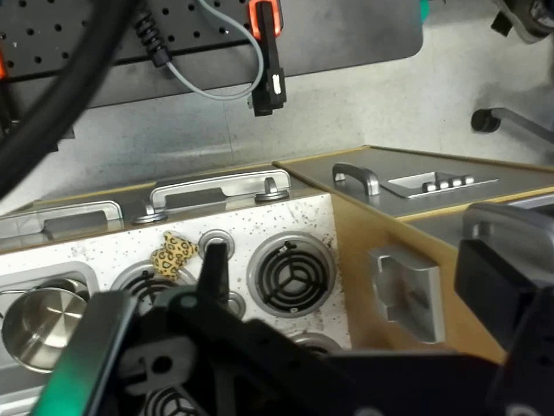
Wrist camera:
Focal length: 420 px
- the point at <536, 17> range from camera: 1097 millimeters
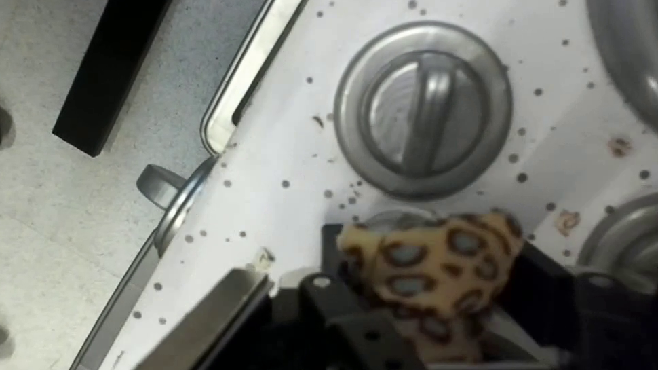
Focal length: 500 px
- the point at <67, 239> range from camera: 805 millimeters
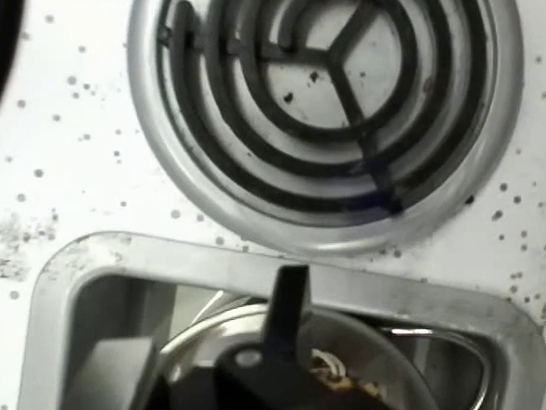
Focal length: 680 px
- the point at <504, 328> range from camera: 231 millimeters
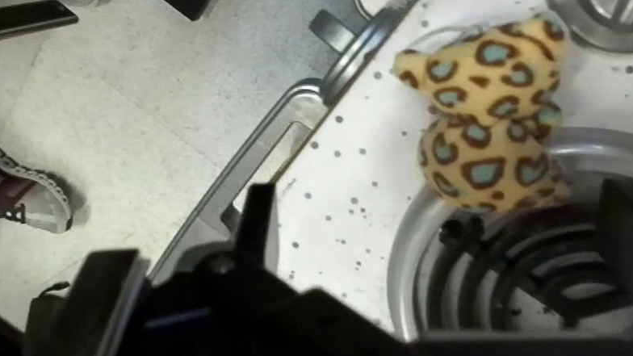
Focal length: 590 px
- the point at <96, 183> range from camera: 997 millimeters
